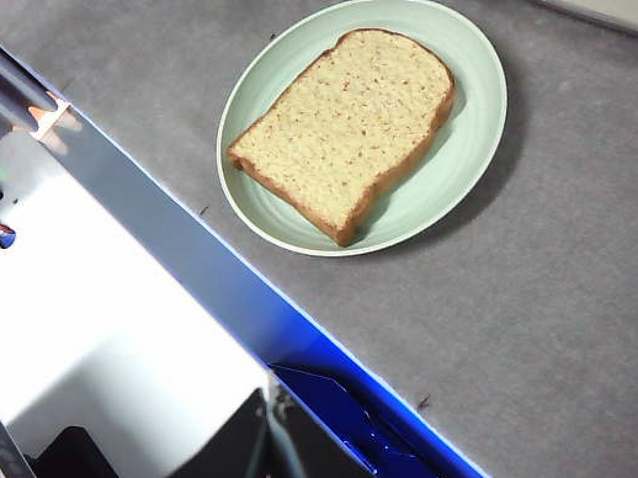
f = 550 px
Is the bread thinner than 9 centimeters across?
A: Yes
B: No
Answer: B
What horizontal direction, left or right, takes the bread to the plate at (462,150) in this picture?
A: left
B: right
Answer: B
